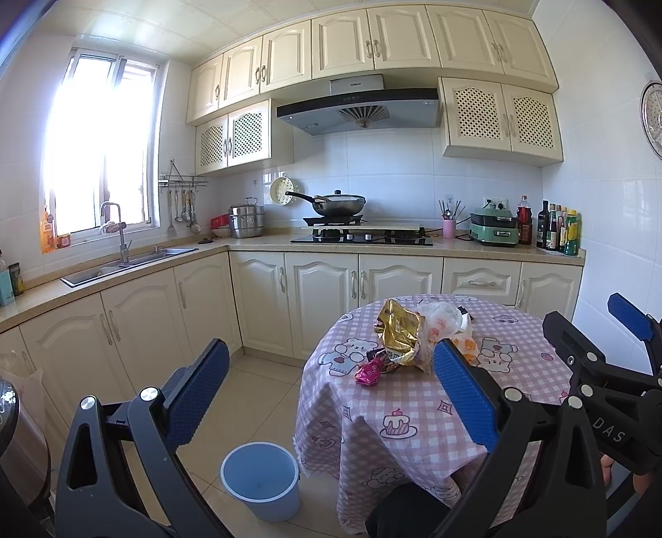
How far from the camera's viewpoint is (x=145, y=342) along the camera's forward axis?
36.89 inches

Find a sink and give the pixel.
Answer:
[128,263]

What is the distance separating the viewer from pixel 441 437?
255 millimetres

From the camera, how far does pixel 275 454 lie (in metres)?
0.691

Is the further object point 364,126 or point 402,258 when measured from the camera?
point 364,126

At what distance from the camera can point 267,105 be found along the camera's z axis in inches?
58.15

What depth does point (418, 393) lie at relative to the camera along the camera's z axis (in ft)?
1.146

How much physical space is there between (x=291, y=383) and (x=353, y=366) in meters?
1.133

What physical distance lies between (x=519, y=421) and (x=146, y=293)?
1280mm

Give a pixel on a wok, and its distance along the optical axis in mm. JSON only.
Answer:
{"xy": [339, 205], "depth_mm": 1455}

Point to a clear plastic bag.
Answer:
(443,317)

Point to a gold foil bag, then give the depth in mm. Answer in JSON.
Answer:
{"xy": [399, 331], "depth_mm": 419}

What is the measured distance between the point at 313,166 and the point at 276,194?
370 millimetres

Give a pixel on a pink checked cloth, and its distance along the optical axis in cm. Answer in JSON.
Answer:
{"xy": [418, 397], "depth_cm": 33.9}

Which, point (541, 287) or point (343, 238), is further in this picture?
point (343, 238)

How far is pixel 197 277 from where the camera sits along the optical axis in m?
1.277

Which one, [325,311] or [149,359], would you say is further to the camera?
[325,311]

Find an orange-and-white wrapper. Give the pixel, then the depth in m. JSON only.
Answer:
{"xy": [468, 346], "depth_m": 0.403}

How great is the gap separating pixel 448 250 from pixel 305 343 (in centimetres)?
96.4

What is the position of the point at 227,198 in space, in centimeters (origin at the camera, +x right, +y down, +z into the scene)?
(-92.9, -63.8, 211.2)

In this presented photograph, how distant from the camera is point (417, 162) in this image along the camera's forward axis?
1.557 metres

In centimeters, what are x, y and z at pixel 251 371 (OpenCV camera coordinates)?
(-51.6, 66.5, 151.8)

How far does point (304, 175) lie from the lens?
1.847 meters
